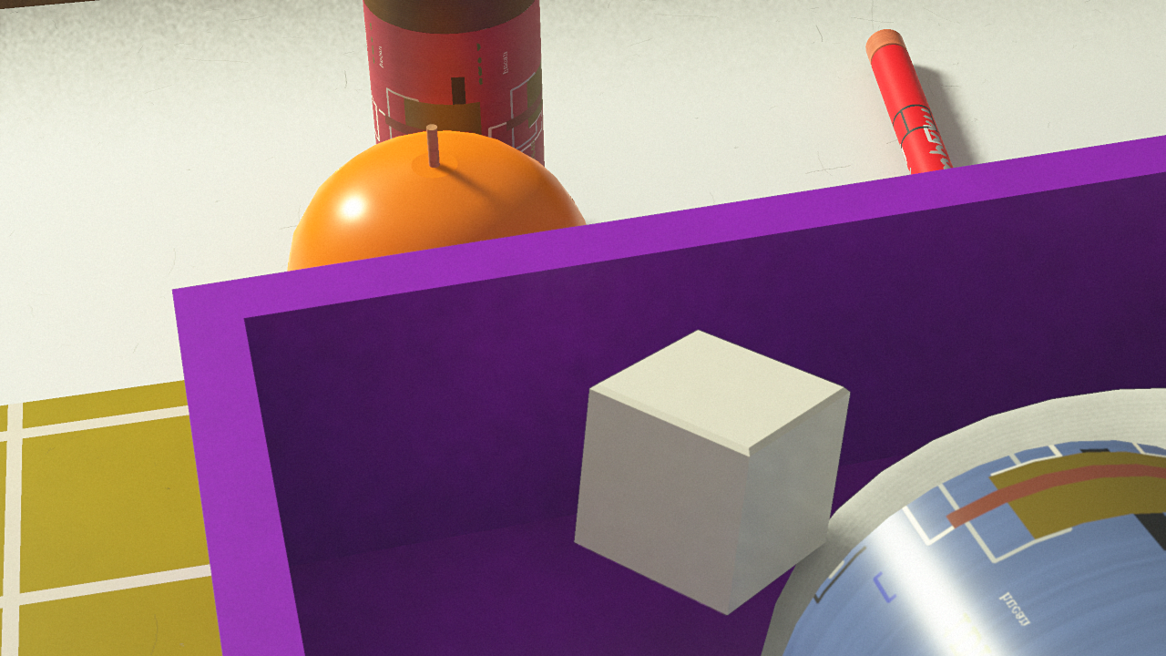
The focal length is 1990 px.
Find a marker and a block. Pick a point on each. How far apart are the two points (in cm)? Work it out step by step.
Marker: pixel (906, 103), depth ≈ 57.8 cm
Block: pixel (710, 468), depth ≈ 35.1 cm
Offset in the image plane ≈ 11.5 cm
Depth offset = 57.8 − 35.1 = 22.7 cm
Distance = √(offset in the image plane² + depth offset²) = √(11.5² + 22.7²) = 25.4 cm
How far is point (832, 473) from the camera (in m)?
0.376
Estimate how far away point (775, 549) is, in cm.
36.6
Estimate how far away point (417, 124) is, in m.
0.502
